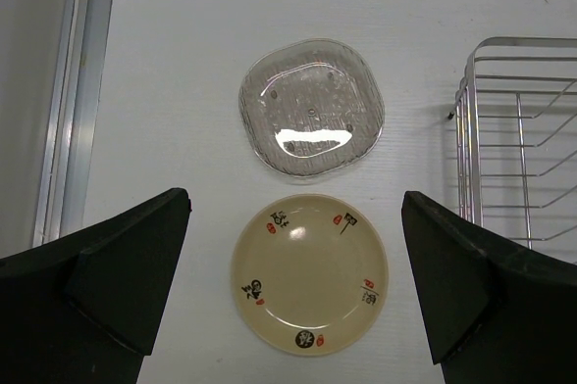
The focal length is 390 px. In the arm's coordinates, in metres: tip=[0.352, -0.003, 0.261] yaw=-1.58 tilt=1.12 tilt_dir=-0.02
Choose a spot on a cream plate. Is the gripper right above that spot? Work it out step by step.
Cream plate: pixel (310, 268)
Going straight down, the gripper lands at: (301, 229)
Offset right in the image ≈ 0.009 m
Offset up in the image ≈ -0.038 m
Image right, in the arm's axes = (cos(yaw), sin(yaw)) = (cos(-1.58), sin(-1.58)) = (-0.009, -1.000)
Image up, in the arm's axes = (-sin(yaw), cos(yaw)) = (1.000, -0.009)
Move = offset right × image right + offset up × image up = 0.009 × (-0.009, -1.000) + (-0.038) × (1.000, -0.009) = (-0.038, -0.009) m
Target = tip + move = (0.352, -0.003) + (-0.038, -0.009) = (0.314, -0.012) m
Length of the move = √((-0.038)² + (-0.009)²) = 0.039 m
Lined up (within 0.02 m)? 0.039 ≥ 0.02, so no
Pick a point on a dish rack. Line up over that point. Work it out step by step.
Dish rack: pixel (540, 112)
Going straight down, the gripper lands at: (301, 229)
Offset right in the image ≈ 0.256 m
Offset up in the image ≈ 0.123 m
Image right, in the arm's axes = (cos(yaw), sin(yaw)) = (cos(-1.58), sin(-1.58)) = (-0.009, -1.000)
Image up, in the arm's axes = (-sin(yaw), cos(yaw)) = (1.000, -0.009)
Move = offset right × image right + offset up × image up = 0.256 × (-0.009, -1.000) + 0.123 × (1.000, -0.009) = (0.121, -0.257) m
Target = tip + move = (0.352, -0.003) + (0.121, -0.257) = (0.473, -0.260) m
Length of the move = √(0.121² + (-0.257)²) = 0.284 m
Lined up to begin with (within 0.02 m)? 0.284 ≥ 0.02, so no
